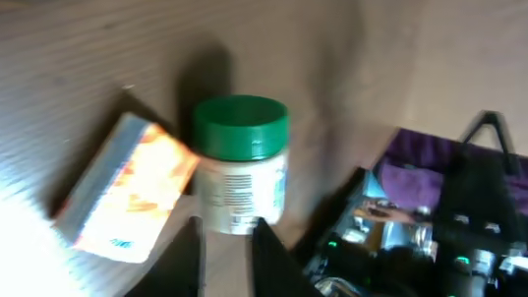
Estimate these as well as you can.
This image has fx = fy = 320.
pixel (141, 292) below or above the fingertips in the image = Below
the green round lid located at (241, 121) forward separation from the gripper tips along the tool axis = 10.8 cm
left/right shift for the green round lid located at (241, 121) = Right 1.2 cm
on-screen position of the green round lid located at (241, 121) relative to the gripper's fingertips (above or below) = Above
